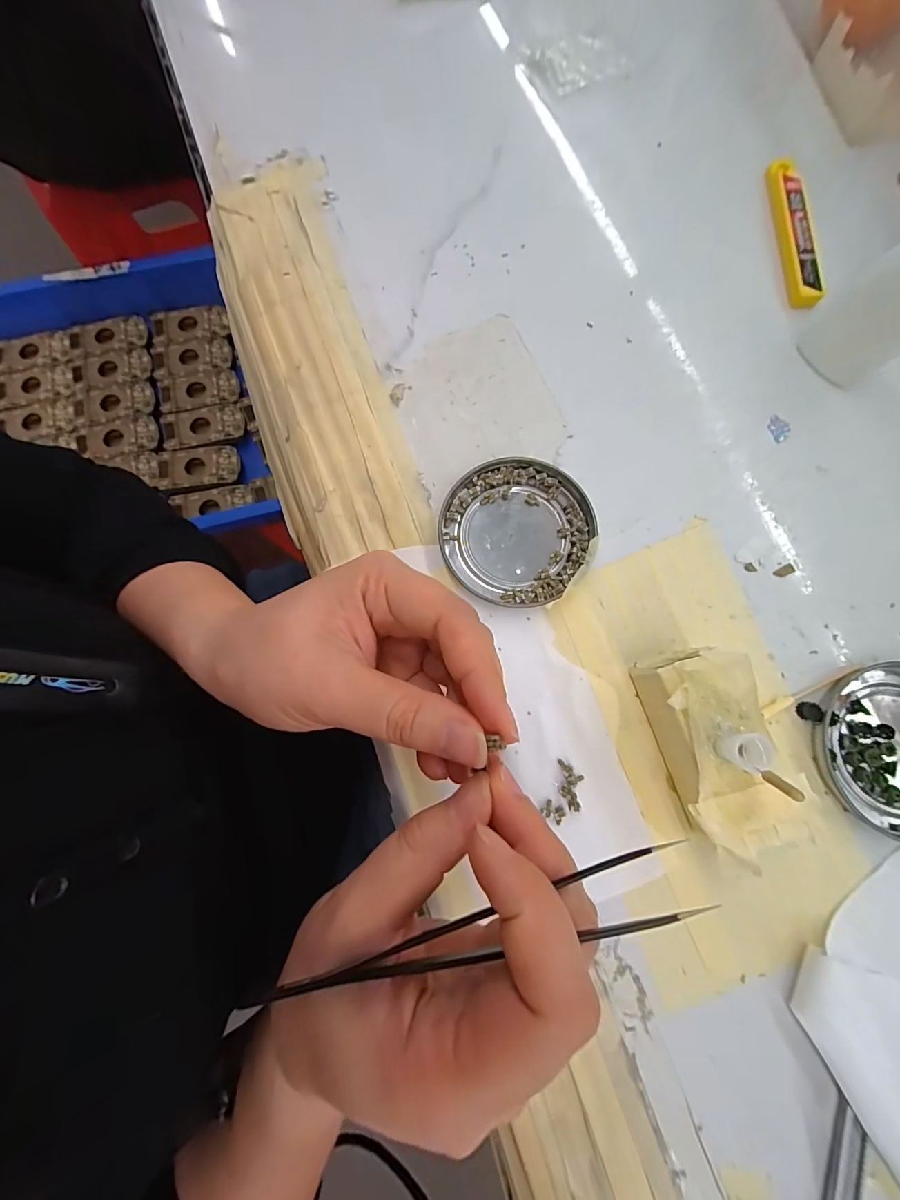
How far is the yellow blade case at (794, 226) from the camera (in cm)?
26.6
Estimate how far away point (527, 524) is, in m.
0.229
